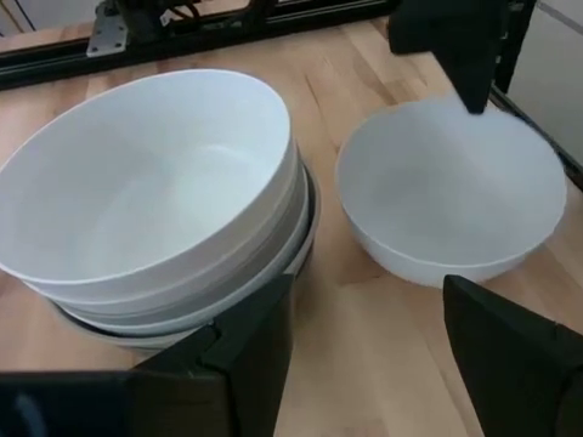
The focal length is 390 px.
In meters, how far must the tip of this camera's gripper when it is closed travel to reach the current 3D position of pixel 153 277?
0.11

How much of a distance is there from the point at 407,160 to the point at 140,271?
229 millimetres

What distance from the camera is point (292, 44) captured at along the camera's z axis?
56.9 centimetres

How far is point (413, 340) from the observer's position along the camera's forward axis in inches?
10.53

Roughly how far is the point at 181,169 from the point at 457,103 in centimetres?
21.3

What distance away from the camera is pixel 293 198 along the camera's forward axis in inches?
8.52

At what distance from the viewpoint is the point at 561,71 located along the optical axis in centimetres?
184.9

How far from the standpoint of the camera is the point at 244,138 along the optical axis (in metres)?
0.26

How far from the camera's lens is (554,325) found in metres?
0.07

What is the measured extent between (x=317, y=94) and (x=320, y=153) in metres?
0.11

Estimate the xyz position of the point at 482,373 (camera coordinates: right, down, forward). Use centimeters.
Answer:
(4.1, 3.3, 7.9)

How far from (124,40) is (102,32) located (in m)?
0.04

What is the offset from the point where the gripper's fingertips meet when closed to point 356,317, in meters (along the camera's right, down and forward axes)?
(0.026, 0.052, 0.176)

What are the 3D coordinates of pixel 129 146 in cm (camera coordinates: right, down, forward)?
(-10.8, -4.8, 27.6)

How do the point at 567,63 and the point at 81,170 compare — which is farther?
the point at 567,63

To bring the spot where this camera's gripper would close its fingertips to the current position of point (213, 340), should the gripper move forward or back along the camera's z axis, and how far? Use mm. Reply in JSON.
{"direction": "back", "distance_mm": 38}

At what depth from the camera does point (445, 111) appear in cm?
30.2

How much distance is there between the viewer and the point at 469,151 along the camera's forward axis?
313mm

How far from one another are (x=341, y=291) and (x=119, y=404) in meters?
0.27

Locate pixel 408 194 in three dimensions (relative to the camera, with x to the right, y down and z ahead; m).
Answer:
(0.097, -0.020, 0.319)

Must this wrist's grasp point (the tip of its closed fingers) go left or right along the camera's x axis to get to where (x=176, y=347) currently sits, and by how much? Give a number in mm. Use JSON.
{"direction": "left", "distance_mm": 41}

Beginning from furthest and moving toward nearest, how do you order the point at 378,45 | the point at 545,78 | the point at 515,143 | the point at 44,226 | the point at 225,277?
the point at 545,78 → the point at 378,45 → the point at 515,143 → the point at 44,226 → the point at 225,277

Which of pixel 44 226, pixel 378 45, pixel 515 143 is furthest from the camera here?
pixel 378 45

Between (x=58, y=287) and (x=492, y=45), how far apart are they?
26.7cm

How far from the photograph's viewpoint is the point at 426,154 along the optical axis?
0.32 meters

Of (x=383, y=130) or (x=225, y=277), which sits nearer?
(x=225, y=277)
